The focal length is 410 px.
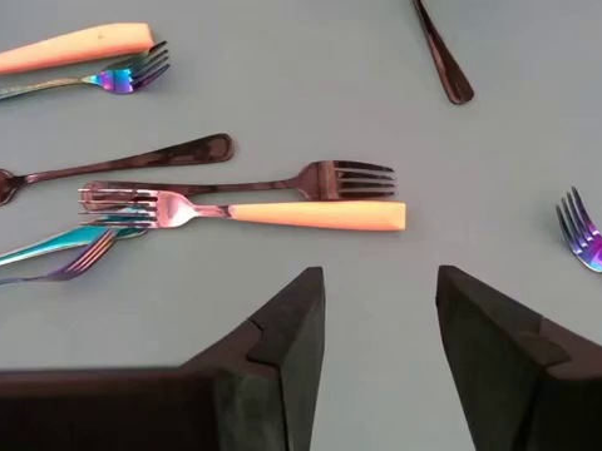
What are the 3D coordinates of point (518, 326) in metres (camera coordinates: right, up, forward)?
(0.039, -0.018, 0.070)

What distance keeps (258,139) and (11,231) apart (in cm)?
16.9

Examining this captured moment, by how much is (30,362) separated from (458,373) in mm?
273

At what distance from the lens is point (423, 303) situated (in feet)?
0.88

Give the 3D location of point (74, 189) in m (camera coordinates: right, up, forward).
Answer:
(-0.148, 0.024, 0.281)

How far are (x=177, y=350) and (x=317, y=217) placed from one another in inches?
4.81

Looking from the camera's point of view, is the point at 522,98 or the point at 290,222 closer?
the point at 290,222

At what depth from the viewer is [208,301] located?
10.60 inches

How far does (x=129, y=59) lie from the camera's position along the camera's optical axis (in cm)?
29.0

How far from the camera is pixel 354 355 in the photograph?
26.2 centimetres

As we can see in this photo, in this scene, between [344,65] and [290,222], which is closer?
[290,222]

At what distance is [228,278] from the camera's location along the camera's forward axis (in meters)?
0.27

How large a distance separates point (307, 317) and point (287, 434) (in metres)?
0.02

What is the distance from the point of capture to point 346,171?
0.27 metres

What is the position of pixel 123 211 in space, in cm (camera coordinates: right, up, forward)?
(-11.4, 0.9, 27.3)

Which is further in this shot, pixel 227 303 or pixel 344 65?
pixel 344 65

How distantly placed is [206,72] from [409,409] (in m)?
0.27

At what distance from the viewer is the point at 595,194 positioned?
0.28m

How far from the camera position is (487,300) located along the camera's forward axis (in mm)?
82

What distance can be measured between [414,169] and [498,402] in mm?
227

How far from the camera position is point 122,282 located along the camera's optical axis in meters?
0.27
